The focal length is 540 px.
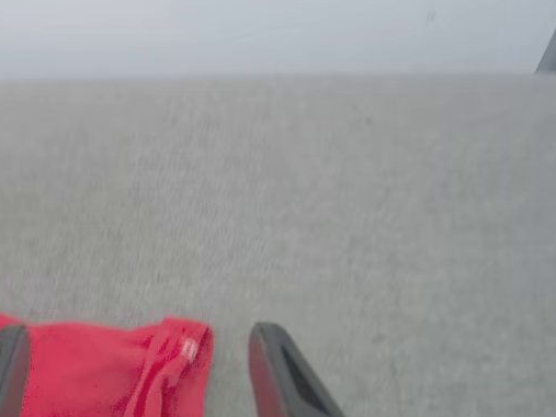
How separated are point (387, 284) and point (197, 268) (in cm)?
8.6

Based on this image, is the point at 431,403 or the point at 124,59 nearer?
the point at 431,403

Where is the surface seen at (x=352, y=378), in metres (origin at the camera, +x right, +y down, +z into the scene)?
(0.029, 0.069, 0.232)

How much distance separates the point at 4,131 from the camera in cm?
32.1

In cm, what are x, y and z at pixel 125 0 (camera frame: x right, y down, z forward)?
(-13.4, -18.7, 47.9)

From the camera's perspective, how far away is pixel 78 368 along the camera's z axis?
20.6cm

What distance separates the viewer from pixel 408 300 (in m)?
0.26

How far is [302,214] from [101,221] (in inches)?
4.06

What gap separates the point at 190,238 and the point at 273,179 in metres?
0.06

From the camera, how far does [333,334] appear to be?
0.24 m

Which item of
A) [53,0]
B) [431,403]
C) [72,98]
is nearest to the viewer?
[431,403]

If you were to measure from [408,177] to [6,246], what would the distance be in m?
0.21

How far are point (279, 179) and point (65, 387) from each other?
0.16 m

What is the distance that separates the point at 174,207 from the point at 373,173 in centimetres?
10.8

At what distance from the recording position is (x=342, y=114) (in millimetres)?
352

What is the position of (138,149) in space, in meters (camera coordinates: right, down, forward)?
(-0.081, -0.035, 0.314)

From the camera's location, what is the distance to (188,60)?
1.743 ft

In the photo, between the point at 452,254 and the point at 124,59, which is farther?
the point at 124,59

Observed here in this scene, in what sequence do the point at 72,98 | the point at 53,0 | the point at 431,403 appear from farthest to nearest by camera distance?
the point at 53,0, the point at 72,98, the point at 431,403

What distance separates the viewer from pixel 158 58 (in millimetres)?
526

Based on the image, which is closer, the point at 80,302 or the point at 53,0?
the point at 80,302

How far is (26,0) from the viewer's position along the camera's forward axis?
1.532 ft

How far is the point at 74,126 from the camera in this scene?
327 mm
